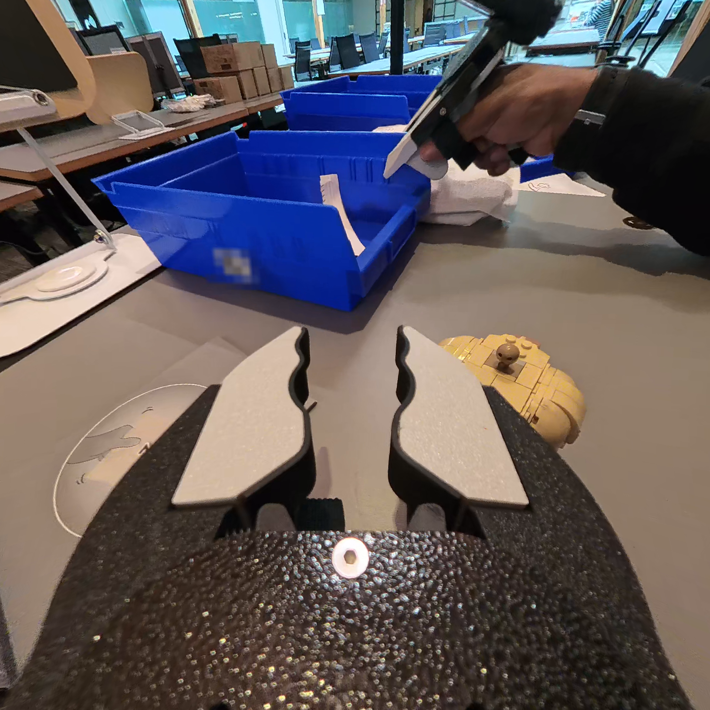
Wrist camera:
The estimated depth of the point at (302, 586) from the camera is 4.6 cm.
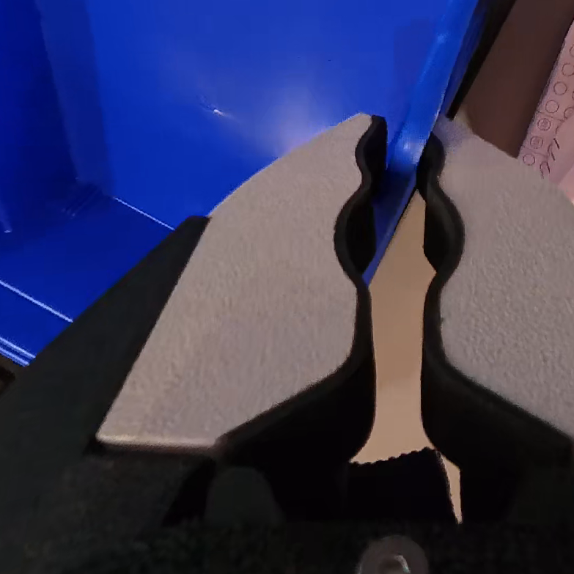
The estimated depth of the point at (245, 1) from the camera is 22.1 cm.
